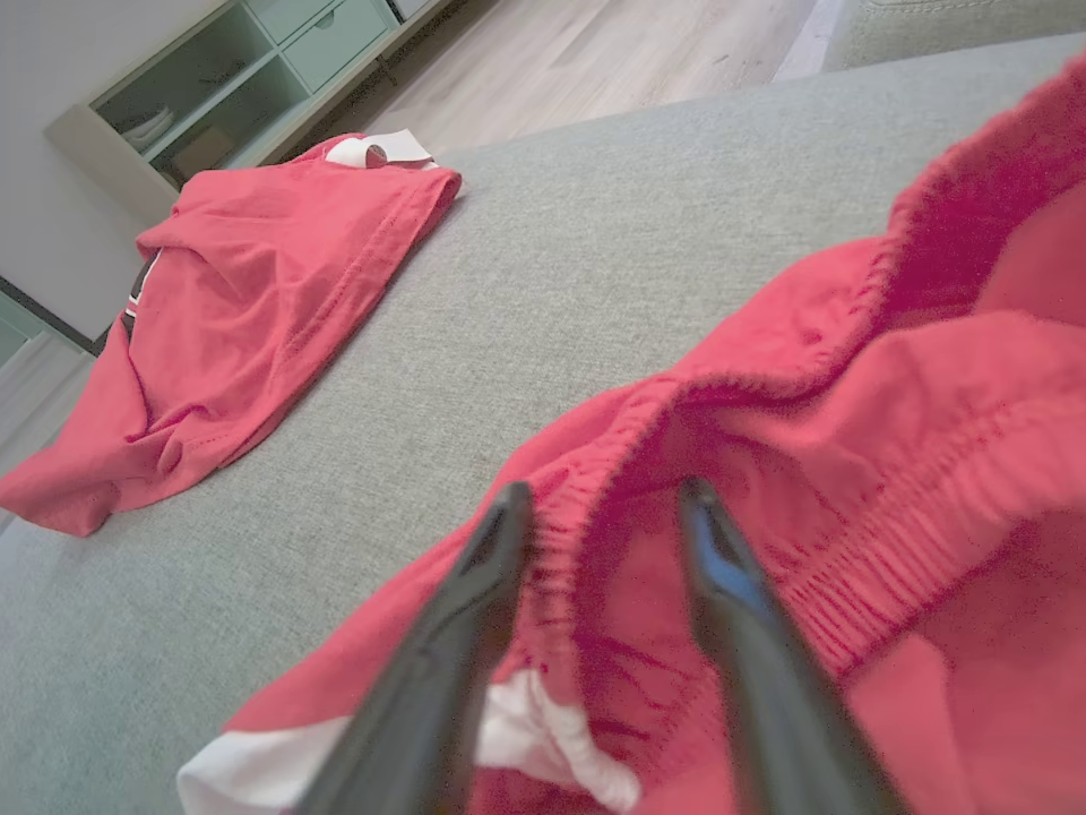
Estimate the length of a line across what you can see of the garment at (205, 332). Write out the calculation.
Actual span ≈ 25.9 cm
Edges: (47, 525), (367, 138)
Span in the image = √((367 − 47)² + (525 − 138)²) = 502 px
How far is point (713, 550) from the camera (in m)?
0.084
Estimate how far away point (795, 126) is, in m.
0.217
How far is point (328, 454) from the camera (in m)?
0.210
